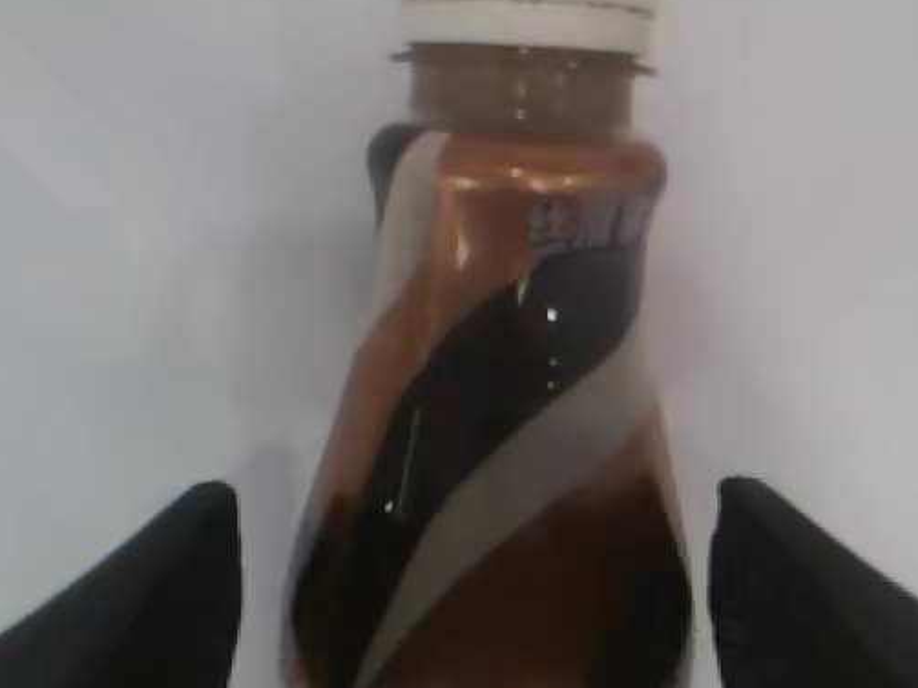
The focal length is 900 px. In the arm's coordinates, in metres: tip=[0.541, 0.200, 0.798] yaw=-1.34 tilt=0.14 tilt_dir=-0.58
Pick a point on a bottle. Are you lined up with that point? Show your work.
Bottle: pixel (490, 606)
Where the gripper would land: (478, 544)
Gap right in the image ≈ -0.001 m
Gap up in the image ≈ 0.003 m
Image right, in the arm's axes = (cos(yaw), sin(yaw)) = (cos(-1.34), sin(-1.34)) = (0.229, -0.973)
Image up, in the arm's axes = (-sin(yaw), cos(yaw)) = (0.973, 0.229)
Move = gap right × image right + gap up × image up = -0.001 × (0.229, -0.973) + 0.003 × (0.973, 0.229) = (0.003, 0.002) m
Target = tip + move = (0.541, 0.200) + (0.003, 0.002) = (0.544, 0.202) m
Distance to move = √(0.003² + 0.002²) = 0.004 m
Lined up (within 0.02 m)? 0.004 < 0.02, so yes
